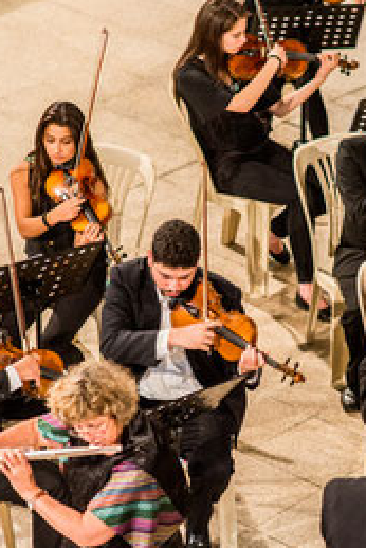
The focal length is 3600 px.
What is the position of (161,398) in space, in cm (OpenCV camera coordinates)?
(-7, 39, 1137)

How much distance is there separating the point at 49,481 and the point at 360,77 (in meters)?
6.66

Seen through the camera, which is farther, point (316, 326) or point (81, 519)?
point (316, 326)

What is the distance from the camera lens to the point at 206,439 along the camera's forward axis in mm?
11456

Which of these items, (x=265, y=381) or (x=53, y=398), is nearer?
(x=53, y=398)

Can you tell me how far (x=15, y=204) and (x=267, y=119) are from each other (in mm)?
1720

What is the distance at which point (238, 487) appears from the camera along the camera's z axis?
12.4 m

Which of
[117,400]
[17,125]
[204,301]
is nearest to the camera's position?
[117,400]

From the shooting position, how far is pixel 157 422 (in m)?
9.68

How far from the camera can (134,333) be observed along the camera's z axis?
37.1 feet

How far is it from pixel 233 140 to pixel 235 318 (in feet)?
8.86

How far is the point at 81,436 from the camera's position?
9.31 m

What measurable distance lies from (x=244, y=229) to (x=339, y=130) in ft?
4.69

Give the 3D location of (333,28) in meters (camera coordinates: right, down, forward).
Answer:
(0.59, -0.96, 14.15)

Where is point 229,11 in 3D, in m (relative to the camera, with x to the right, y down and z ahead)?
(0.17, -0.98, 13.51)

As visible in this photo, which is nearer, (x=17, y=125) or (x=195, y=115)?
(x=195, y=115)

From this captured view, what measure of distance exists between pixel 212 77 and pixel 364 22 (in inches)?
181

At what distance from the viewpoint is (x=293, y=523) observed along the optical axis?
39.6 feet

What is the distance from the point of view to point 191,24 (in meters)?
18.1

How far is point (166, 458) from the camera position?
938cm

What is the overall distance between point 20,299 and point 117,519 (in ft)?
6.92

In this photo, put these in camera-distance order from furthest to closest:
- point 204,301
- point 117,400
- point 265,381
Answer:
point 265,381 → point 204,301 → point 117,400

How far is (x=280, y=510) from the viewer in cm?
1220
